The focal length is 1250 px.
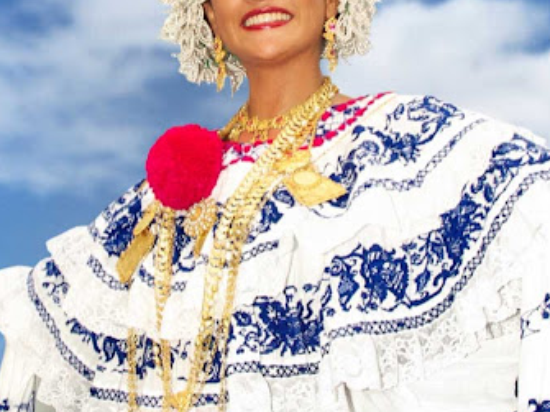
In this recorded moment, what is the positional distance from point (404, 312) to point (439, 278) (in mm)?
109

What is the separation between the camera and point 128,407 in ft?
10.2

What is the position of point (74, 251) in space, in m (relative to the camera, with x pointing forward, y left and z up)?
(3.34, 0.53, -0.12)

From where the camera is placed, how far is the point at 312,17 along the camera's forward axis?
3.37 metres

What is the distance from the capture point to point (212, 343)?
2984 millimetres

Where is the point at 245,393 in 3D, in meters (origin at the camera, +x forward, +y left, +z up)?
(2.86, 0.07, -0.43)

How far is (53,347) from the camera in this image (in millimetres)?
3249

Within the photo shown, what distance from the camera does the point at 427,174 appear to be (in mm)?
2886

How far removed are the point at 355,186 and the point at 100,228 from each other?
0.77 meters

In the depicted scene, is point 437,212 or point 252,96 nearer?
point 437,212

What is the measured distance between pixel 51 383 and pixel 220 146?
0.75 m

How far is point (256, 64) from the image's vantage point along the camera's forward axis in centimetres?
340

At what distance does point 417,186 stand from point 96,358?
96 cm

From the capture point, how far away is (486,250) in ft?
8.99

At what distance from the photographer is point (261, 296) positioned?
2924mm

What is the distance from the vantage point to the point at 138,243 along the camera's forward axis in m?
3.22

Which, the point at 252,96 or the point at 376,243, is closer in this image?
the point at 376,243

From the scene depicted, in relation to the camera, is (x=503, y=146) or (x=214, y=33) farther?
(x=214, y=33)

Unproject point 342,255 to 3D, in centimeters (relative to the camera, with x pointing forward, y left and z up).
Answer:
(287, -15, -11)

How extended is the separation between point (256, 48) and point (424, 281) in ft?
2.93

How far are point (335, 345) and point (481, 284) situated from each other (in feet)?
1.15
